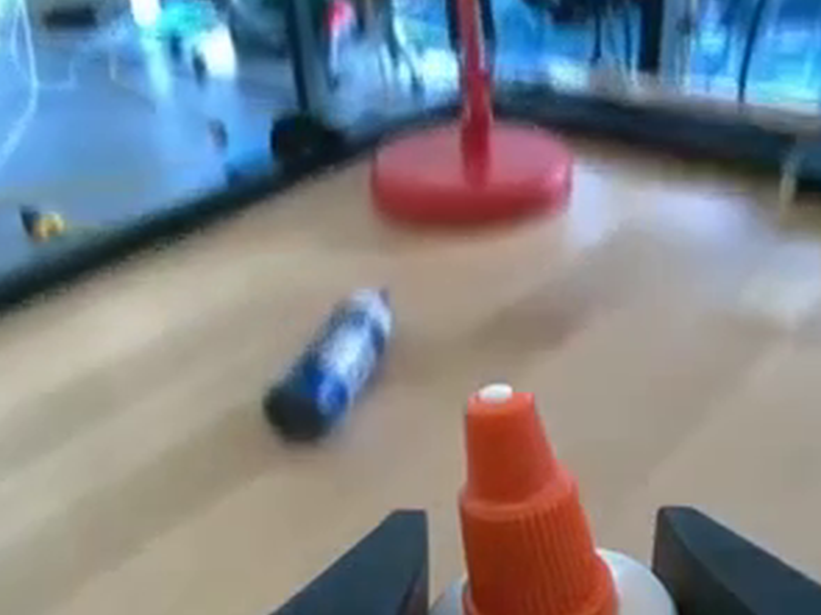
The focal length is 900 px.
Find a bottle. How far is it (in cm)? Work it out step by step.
Pixel: (307, 399)
Edge pixels: (310, 344), (363, 389)
Span in the image = √((363 − 310)² + (389 − 344)²) = 70 px
Physical span ≈ 3.3 cm
Distance = focal length × physical span / span in the image = 900 × 3.3 / 70 = 42.4 cm
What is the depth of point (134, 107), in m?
4.045
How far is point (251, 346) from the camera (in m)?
0.509
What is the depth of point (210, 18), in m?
4.753
